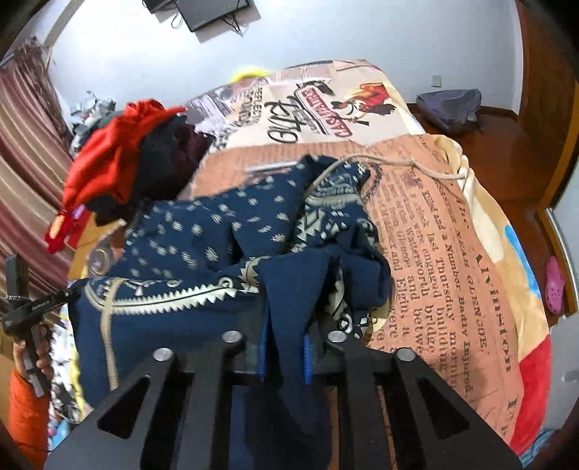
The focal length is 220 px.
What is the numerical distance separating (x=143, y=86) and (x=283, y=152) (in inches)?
64.22

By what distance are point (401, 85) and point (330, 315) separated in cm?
161.2

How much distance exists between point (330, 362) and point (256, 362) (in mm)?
26

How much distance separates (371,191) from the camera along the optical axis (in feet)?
0.722

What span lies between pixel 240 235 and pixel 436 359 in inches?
6.85

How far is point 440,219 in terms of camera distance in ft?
0.520

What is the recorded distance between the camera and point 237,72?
112.6 centimetres

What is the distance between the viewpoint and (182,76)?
1.116 meters

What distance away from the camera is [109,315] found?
0.454 ft

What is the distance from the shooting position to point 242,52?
3.298 feet

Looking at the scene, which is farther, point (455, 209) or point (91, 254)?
point (91, 254)

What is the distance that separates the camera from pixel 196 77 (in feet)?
3.733

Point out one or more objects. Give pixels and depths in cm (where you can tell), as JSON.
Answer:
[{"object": "printed blanket", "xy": [434, 231], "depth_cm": 15.2}, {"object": "dark bag", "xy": [452, 105], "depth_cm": 82.4}, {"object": "cream cord", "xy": [418, 165]}]

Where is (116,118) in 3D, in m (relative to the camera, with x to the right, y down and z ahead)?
(-0.254, -0.184, 0.235)

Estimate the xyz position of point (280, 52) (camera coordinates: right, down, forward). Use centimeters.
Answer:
(-1.0, -112.4, 100.5)

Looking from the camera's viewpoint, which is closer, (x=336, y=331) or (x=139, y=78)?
(x=336, y=331)

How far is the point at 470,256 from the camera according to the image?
0.473 ft

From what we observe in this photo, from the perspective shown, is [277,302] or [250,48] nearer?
[277,302]
